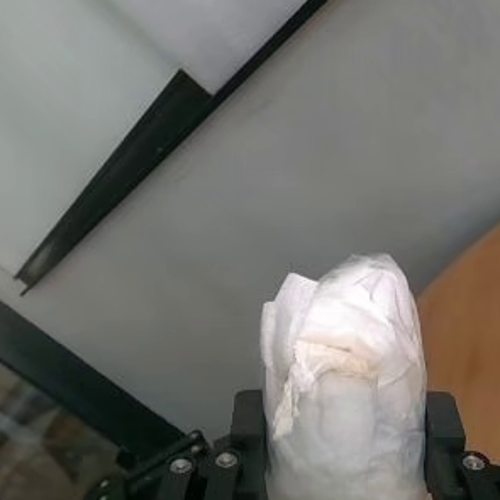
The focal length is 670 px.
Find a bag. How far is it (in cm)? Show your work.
Pixel: (343, 356)
Edges: (267, 416), (424, 398)
Span in the image = √((424 - 267)² + (416 - 398)²) = 158 px
True span ≈ 3.6 cm
Depth = focal length × true span / span in the image = 670 × 3.6 / 158 = 15.3 cm
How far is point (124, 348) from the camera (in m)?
1.873
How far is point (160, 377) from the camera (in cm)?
192.7
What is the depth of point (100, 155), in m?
1.008
